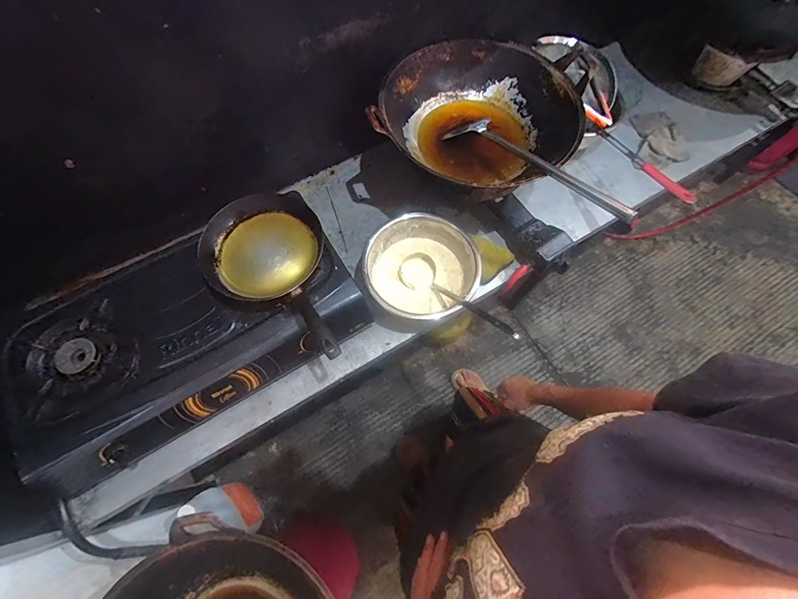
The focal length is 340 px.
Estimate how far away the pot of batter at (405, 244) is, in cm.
84.4
